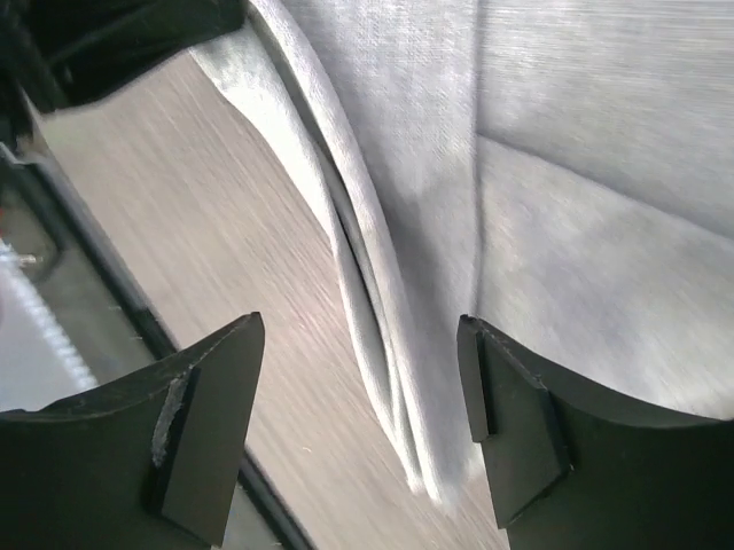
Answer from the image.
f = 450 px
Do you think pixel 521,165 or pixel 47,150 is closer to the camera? pixel 521,165
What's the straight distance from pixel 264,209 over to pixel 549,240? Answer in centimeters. approx. 14.0 cm
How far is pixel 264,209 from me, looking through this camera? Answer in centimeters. approx. 23.2 cm
